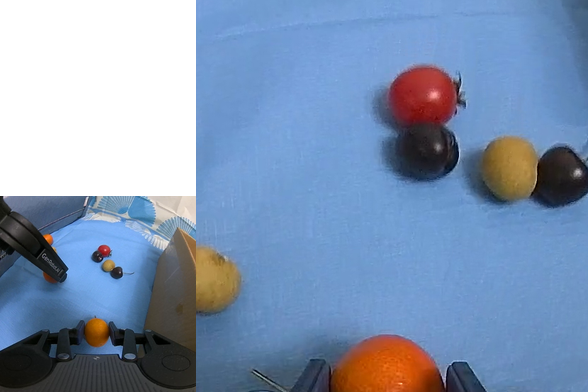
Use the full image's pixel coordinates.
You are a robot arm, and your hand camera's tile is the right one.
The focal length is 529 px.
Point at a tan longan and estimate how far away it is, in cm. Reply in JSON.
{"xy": [205, 280], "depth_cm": 19.1}
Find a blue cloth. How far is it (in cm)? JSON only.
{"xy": [336, 21], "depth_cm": 28.2}
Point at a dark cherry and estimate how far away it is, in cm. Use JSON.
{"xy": [426, 152], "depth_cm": 22.8}
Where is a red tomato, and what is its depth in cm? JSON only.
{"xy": [423, 95], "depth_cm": 23.5}
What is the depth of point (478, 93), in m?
0.266
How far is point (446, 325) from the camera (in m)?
0.211
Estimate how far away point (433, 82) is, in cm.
23.6
